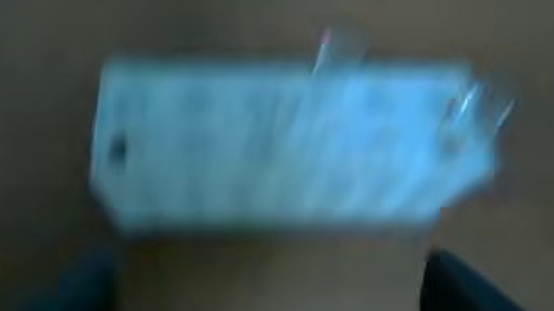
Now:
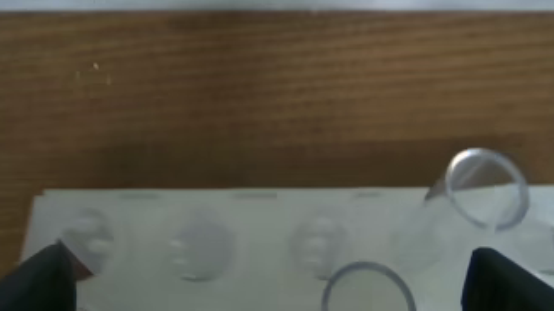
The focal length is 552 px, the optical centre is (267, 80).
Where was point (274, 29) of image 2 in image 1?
out of view
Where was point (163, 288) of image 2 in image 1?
[182, 114]
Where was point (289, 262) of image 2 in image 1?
[252, 103]
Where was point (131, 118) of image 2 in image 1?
[143, 32]
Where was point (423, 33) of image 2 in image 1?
out of view
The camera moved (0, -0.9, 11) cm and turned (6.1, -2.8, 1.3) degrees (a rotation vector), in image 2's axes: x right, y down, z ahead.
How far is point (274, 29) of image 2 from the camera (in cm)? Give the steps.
Same point in image 1: out of view, so can't triangulate
Depth ≈ 29.9 cm
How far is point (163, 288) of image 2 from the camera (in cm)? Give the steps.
Same point in image 1: (182, 114)
Lens distortion: small
With the camera's turn undone = (182, 114) rotated by (-6.1, 2.8, -1.3) degrees = (210, 175)
Shift in y = 175 − 288 = -113 px
Pixels from centre = 175 − 80 = 95 px
Depth = (focal length × move down − pixels from centre × move ahead) / shift = (552 × (-0.9) − 95 × 11) / (-113) = (-496.8 − 1045) / (-113) = -1541.8 / (-113) = 13.6 cm
